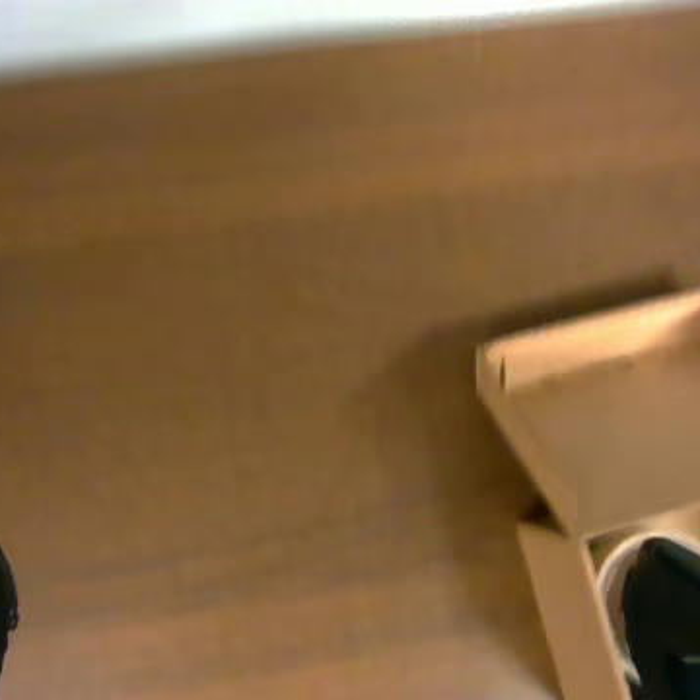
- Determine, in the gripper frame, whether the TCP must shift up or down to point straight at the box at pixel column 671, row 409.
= down
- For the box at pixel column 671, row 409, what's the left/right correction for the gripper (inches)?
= right: 8.9
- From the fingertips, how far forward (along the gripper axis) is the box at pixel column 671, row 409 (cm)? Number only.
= 28.9
